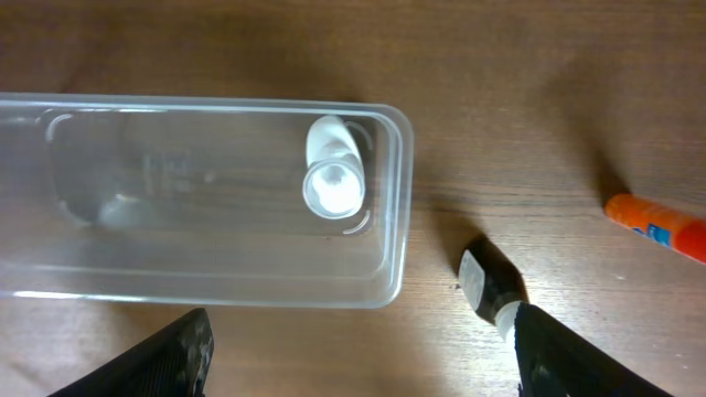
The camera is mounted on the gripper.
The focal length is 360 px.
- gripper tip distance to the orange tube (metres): 0.289
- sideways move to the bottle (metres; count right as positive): -0.009
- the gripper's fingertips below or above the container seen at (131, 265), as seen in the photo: below
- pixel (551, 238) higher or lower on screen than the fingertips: higher
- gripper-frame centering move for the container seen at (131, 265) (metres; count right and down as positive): (-0.213, 0.132)
